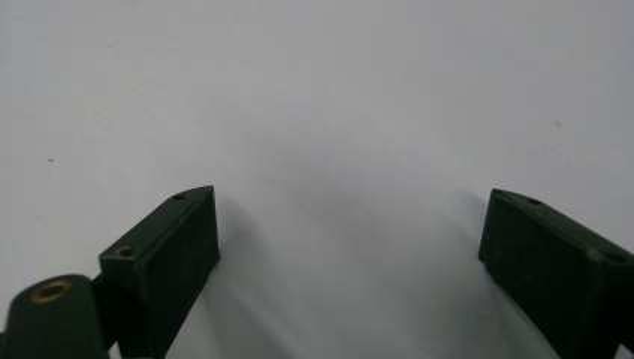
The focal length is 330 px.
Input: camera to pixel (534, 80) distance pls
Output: It's 0.136 m away.
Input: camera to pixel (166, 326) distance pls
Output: It's 0.063 m away.
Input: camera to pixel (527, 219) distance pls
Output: It's 0.070 m away.
